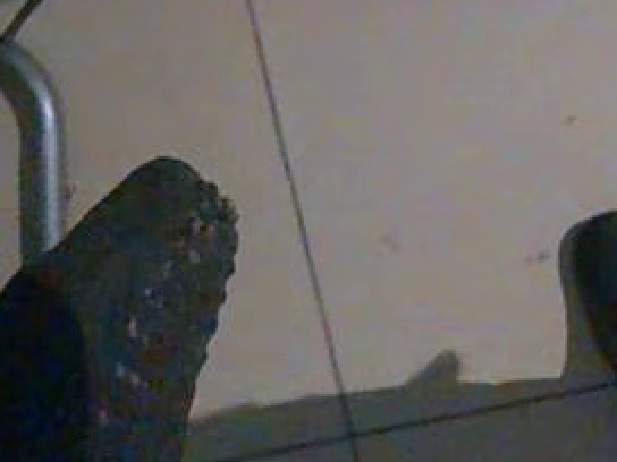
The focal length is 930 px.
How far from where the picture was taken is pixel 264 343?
0.694m

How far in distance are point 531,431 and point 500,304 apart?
92 millimetres

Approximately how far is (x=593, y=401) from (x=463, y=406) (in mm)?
91

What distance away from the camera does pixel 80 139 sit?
707 millimetres

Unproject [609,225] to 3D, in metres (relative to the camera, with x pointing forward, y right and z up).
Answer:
(0.609, 0.204, 0.003)

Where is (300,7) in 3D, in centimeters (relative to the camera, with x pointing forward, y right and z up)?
(65.8, -0.6, 16.0)

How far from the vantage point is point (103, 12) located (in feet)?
2.271

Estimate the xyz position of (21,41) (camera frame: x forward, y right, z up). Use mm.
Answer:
(708, -211, 141)

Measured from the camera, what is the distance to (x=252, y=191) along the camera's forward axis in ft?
2.240

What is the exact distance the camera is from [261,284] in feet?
2.261

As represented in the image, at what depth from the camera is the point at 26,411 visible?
0.226 feet

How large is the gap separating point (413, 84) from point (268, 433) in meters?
0.276

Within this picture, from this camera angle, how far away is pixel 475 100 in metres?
0.635

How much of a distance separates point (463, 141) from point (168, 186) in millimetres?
562

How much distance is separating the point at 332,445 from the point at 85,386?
63.3 cm

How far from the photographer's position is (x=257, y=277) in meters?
0.689

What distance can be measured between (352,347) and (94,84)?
0.271m

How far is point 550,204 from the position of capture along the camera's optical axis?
0.631 metres
